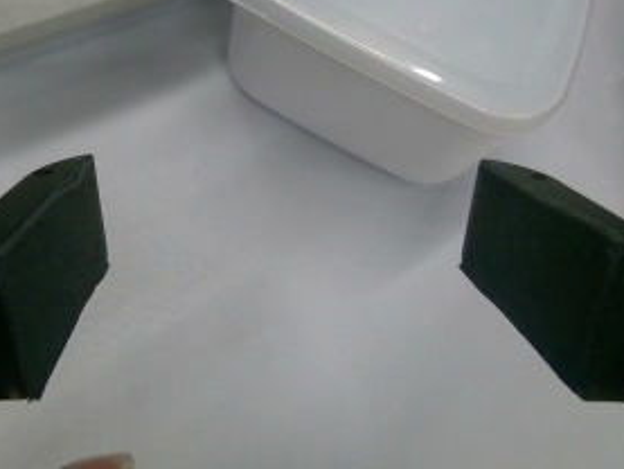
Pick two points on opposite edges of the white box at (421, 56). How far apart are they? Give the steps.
Physical size ≈ 12.8 cm
Opposite edges: (228, 56), (580, 56)
Apparent size = 580 - 228 = 352 px
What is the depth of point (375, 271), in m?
0.19
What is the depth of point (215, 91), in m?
0.21
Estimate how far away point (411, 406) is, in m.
0.17
